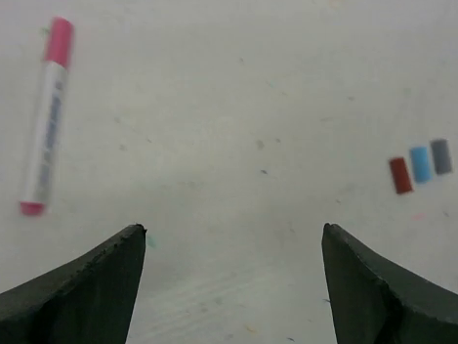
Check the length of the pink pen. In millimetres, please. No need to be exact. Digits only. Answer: 122
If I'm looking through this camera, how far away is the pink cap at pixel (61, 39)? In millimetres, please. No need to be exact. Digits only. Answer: 236
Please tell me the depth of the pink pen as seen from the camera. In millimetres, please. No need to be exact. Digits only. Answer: 225
